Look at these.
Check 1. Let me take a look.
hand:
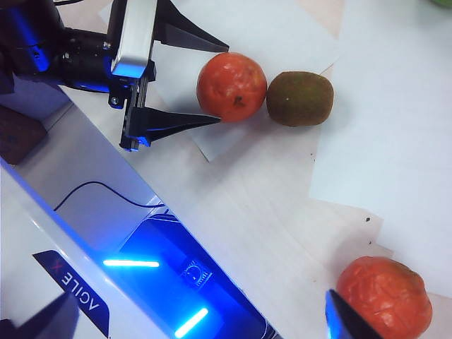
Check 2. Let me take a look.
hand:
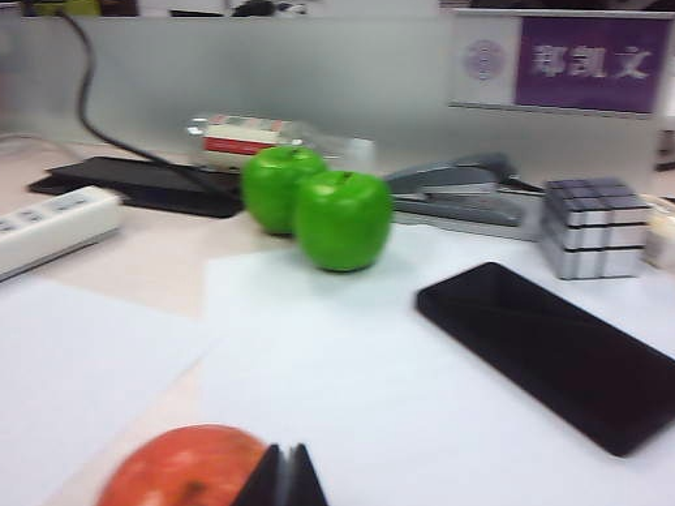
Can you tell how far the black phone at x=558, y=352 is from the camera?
Roughly 35.2 centimetres
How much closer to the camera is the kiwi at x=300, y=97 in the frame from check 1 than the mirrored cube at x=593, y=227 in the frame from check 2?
9.1 centimetres
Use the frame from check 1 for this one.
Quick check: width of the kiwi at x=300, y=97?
Roughly 7.0 centimetres
